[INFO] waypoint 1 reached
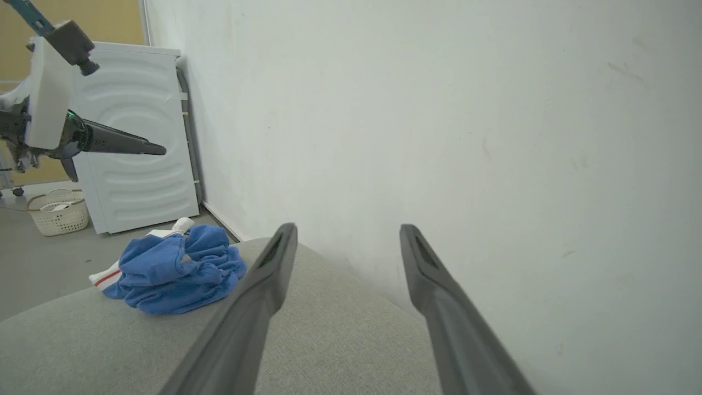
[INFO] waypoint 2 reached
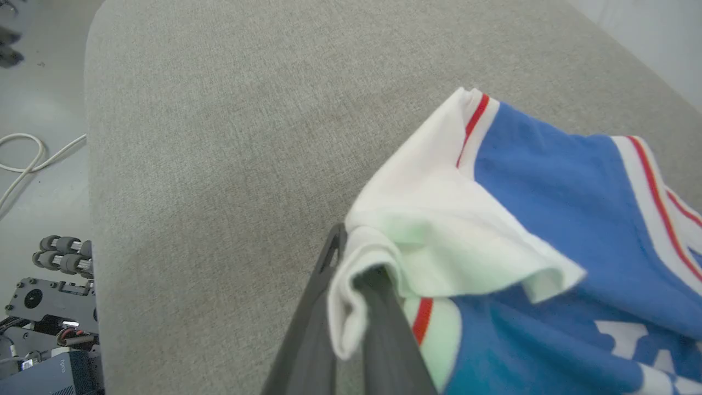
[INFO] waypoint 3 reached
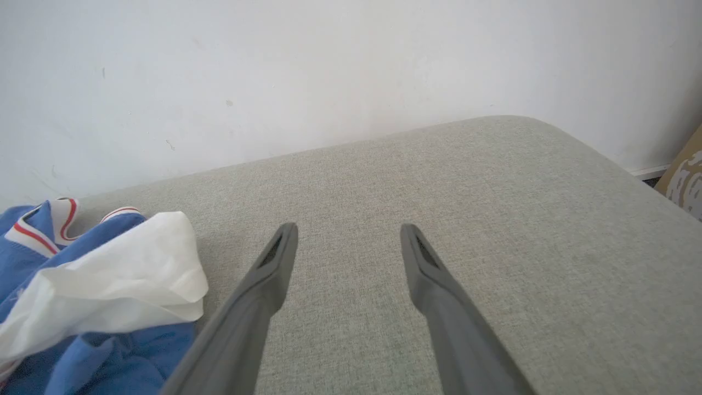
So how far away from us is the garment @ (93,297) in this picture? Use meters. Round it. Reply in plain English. It's about 0.12 metres away.
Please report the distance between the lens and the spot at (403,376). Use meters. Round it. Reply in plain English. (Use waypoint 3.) About 0.14 metres from the camera.
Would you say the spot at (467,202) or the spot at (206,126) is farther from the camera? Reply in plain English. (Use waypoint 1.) The spot at (206,126) is further away.
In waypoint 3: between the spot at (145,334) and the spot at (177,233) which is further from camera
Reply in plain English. The spot at (177,233) is further.
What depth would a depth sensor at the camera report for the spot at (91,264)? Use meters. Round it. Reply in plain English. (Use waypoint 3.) Depth: 0.14 metres.
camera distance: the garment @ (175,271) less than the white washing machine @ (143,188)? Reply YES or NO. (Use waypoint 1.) YES
